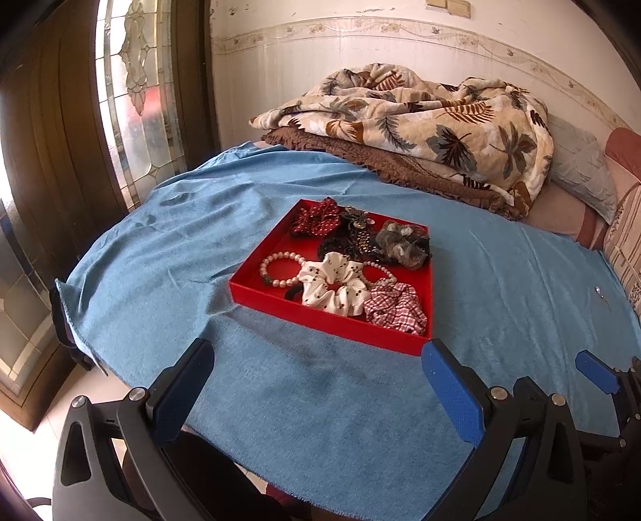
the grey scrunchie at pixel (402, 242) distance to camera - 32.1 cm
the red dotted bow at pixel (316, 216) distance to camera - 40.7 cm
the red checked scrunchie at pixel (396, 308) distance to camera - 26.2 cm
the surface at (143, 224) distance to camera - 42.8 cm
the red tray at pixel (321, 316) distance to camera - 25.4 cm
